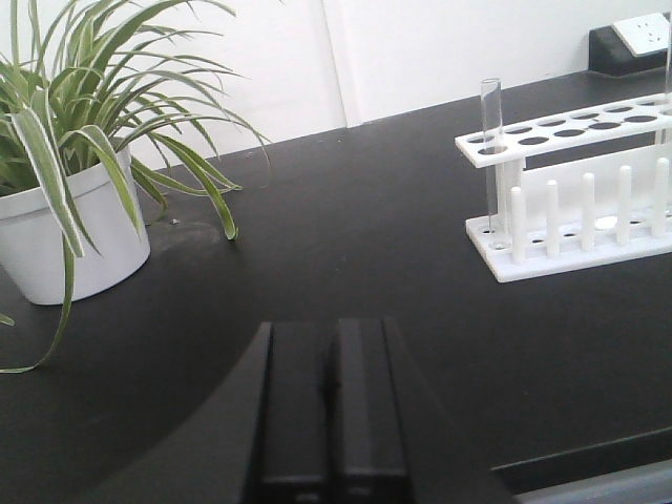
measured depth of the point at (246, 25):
843 mm
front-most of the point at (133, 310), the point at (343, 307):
the point at (343, 307)
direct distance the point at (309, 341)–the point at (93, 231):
467 mm
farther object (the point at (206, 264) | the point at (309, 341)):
the point at (206, 264)
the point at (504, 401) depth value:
308 mm
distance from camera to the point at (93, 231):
514 mm
